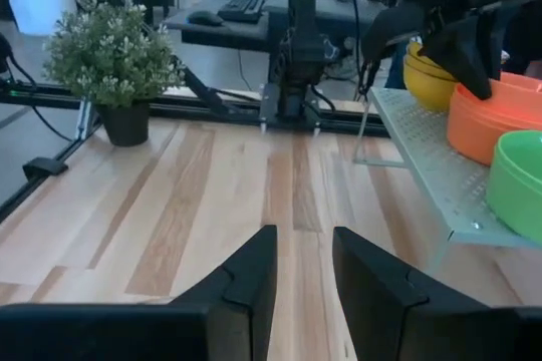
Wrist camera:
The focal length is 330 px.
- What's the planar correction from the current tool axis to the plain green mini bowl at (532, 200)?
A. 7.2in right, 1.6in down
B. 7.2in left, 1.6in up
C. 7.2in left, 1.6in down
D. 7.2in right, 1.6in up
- A.
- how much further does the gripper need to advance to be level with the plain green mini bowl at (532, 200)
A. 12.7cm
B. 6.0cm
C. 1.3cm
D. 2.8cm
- A.
